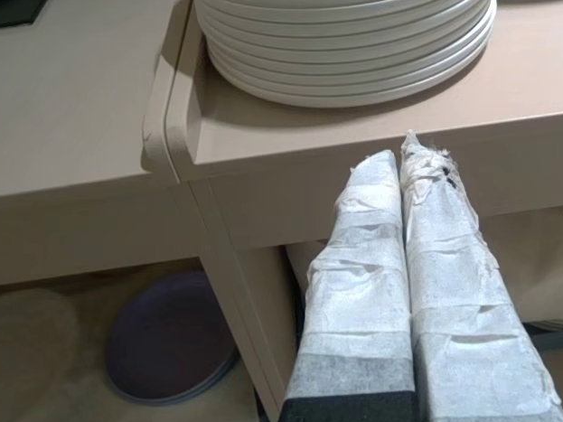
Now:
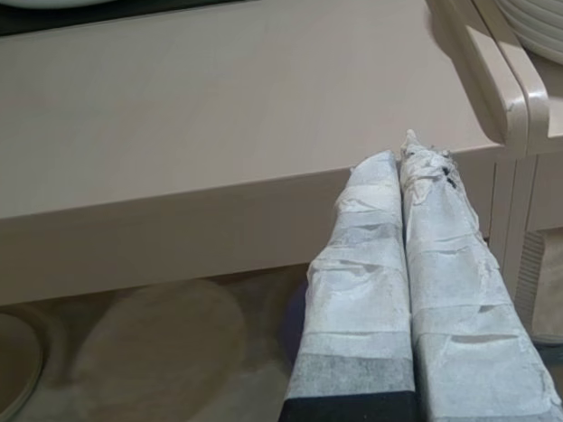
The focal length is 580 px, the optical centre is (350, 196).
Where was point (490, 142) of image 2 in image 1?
[153, 168]
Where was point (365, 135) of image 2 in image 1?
[50, 161]
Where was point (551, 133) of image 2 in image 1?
[212, 159]
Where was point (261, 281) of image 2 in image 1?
[101, 292]
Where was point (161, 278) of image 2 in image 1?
out of view
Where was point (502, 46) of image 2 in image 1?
[189, 75]
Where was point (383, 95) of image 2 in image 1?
[88, 121]
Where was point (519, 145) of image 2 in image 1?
[180, 171]
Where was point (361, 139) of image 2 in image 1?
[44, 165]
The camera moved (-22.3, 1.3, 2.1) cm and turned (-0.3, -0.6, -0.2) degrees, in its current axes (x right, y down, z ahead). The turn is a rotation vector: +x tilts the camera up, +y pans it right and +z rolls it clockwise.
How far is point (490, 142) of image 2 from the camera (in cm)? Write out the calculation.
In image 1: (153, 168)
Lens distortion: small
With the camera's turn undone = (153, 168) rotated by (0.3, 0.6, 0.2) degrees = (160, 164)
Parallax in x = 160 - 490 = -330 px
Pixels from centre = 160 - 350 = -190 px
Depth = (focal length * move right - pixels from centre * move ahead) / parallax = (580 * (-22.3) - (-190) * 2.1) / (-330) = (-12934 - (-399)) / (-330) = -12535 / (-330) = 38.0 cm
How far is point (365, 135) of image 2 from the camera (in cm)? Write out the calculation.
In image 1: (50, 161)
Lens distortion: small
With the camera's turn undone = (50, 161) rotated by (0.3, 0.6, 0.2) degrees = (58, 157)
Parallax in x = 58 - 365 = -307 px
Pixels from centre = 58 - 350 = -292 px
Depth = (focal length * move right - pixels from centre * move ahead) / parallax = (580 * (-22.3) - (-292) * 2.1) / (-307) = (-12934 - (-613.2)) / (-307) = -12320.8 / (-307) = 40.1 cm
